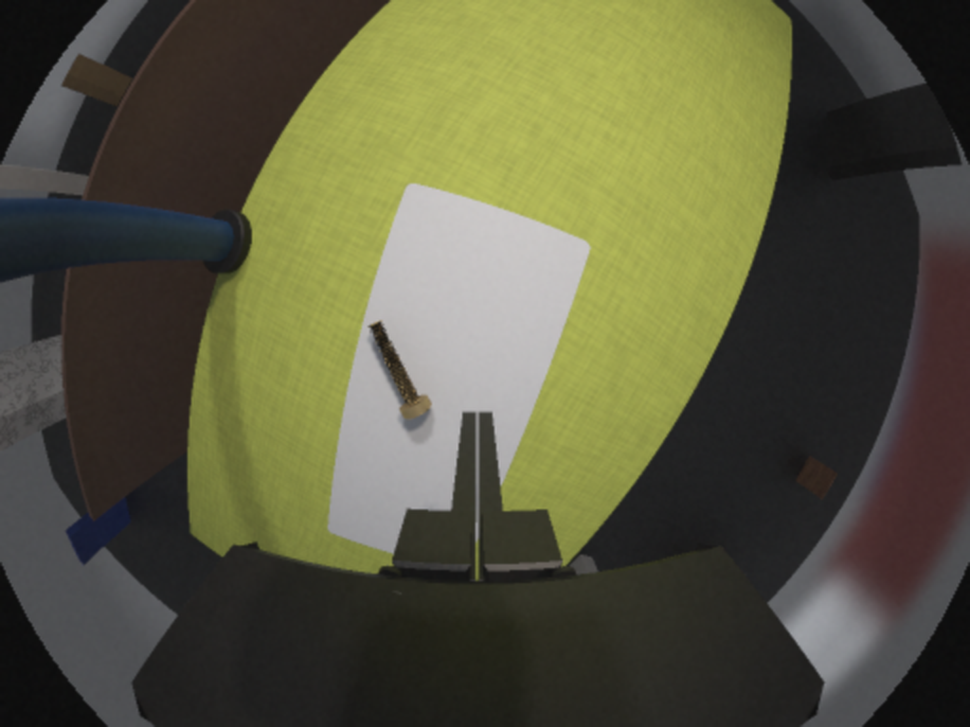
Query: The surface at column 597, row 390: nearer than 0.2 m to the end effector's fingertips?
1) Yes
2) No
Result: 2
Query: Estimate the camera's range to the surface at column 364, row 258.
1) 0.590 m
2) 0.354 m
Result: 2
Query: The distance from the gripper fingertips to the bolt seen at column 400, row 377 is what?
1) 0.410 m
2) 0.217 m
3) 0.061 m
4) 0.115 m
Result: 2
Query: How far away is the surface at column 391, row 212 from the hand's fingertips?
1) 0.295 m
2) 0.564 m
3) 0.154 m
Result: 1
